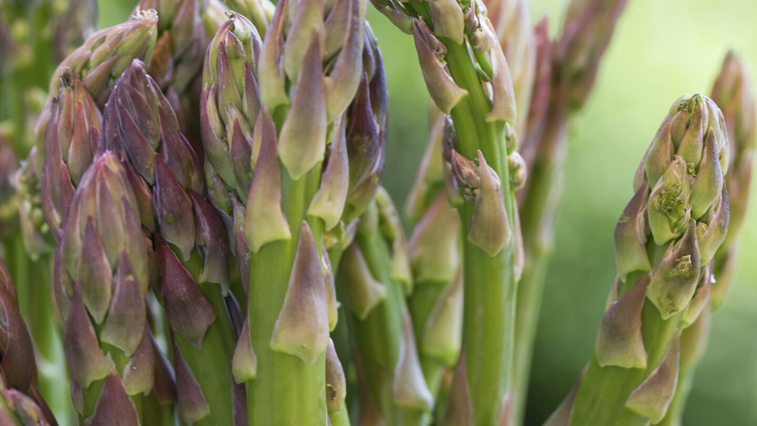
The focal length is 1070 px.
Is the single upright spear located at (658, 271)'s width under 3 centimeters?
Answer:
yes
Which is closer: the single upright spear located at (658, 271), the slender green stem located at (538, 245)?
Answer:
the single upright spear
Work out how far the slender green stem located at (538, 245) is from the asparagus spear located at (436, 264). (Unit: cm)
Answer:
3.5 centimeters
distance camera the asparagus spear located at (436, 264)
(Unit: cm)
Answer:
21.8 centimeters
